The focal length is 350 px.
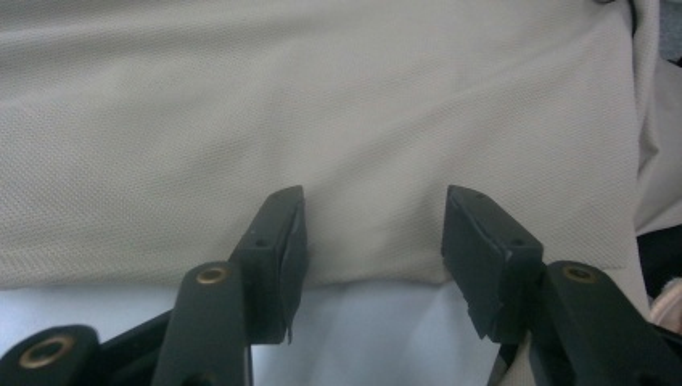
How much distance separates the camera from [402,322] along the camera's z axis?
0.313ft

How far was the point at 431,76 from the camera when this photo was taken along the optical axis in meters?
0.130

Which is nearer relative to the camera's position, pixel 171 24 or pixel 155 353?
pixel 155 353

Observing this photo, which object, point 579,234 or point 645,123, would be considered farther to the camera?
point 645,123

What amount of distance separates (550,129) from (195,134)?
0.396 feet

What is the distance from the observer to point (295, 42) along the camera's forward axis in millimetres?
129

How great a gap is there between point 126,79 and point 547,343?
136mm

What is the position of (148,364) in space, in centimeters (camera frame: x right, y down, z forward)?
(-3.3, 3.0, 6.0)

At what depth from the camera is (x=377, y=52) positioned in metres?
0.134

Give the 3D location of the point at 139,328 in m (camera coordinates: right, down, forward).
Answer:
(-0.035, 0.024, 0.061)

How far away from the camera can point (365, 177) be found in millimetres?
106

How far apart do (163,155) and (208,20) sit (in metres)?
0.056

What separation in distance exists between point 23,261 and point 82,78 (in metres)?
0.061

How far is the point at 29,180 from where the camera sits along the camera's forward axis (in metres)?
0.096

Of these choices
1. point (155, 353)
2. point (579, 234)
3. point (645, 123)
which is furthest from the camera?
point (645, 123)

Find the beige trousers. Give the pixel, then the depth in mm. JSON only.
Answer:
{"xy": [322, 121], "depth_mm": 115}

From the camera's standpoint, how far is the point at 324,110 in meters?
0.118

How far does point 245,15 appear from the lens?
128mm
